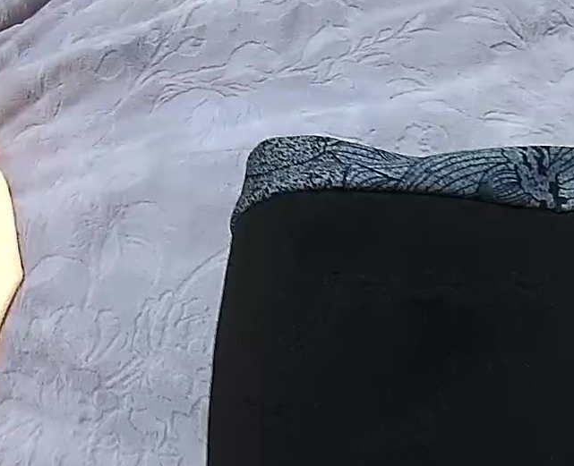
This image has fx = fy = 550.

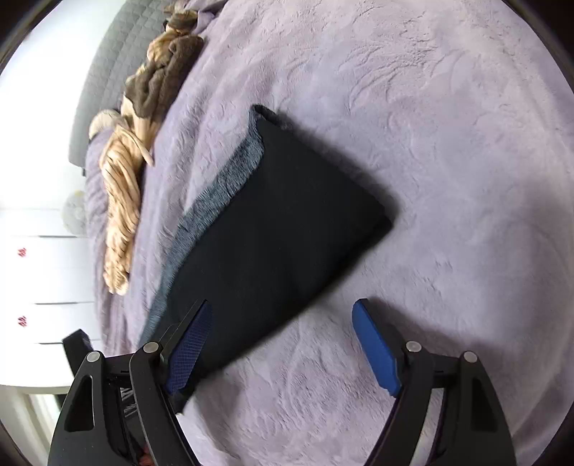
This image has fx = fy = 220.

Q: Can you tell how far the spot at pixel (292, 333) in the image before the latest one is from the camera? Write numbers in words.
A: twenty-one centimetres
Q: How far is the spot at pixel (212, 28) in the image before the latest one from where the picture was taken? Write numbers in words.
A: thirty-nine centimetres
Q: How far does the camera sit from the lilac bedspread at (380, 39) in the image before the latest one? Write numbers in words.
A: thirty-six centimetres
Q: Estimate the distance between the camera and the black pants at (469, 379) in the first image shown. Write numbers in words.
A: nineteen centimetres
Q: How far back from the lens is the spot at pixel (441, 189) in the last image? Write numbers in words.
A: nine centimetres
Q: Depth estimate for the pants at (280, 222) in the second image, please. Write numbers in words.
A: fifteen centimetres
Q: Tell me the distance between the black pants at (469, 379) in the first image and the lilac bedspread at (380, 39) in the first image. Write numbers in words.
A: twenty-five centimetres
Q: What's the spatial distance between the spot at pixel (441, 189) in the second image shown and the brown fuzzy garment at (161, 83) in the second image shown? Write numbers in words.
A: fifty-three centimetres
